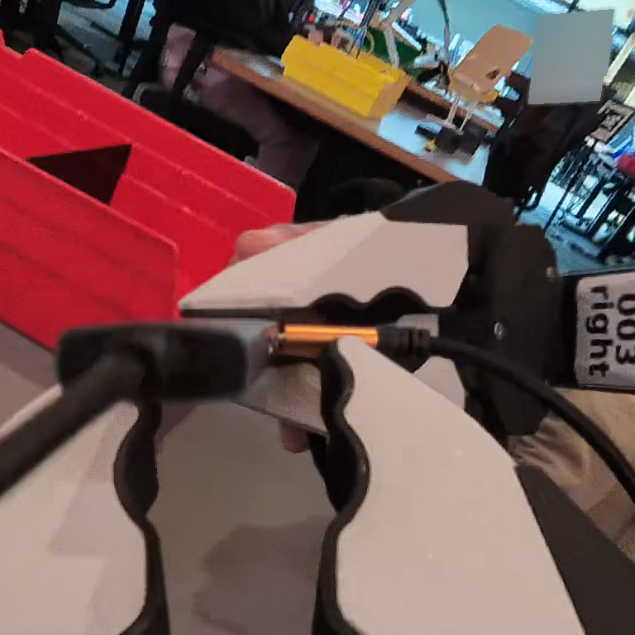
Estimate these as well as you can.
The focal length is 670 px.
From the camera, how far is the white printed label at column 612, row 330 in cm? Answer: Roughly 24.1 cm
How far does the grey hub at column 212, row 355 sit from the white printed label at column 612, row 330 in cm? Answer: Roughly 17.7 cm
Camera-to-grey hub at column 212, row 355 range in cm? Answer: Roughly 10.7 cm
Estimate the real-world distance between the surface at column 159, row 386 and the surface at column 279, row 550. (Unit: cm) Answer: Roughly 24.7 cm
